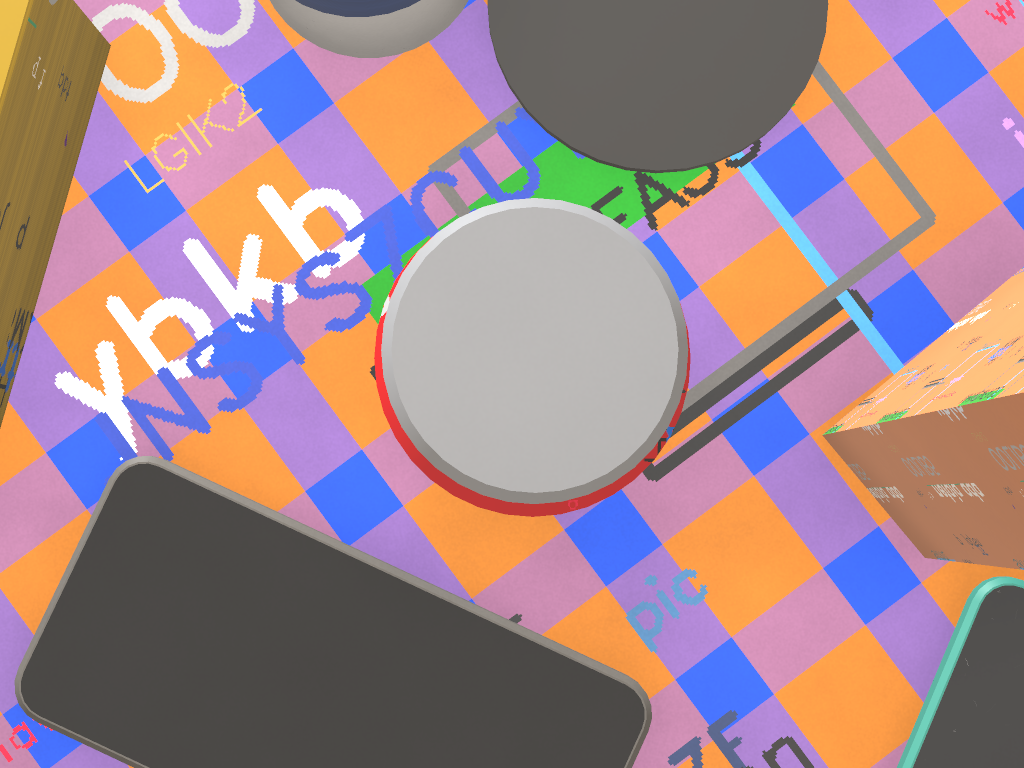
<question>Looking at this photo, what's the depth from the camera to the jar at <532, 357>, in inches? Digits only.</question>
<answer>12.9</answer>
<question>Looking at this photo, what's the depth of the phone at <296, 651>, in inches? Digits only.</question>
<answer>17.8</answer>
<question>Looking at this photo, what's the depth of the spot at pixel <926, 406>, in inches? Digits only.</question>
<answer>14.3</answer>
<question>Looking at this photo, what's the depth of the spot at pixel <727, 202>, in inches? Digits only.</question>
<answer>18.5</answer>
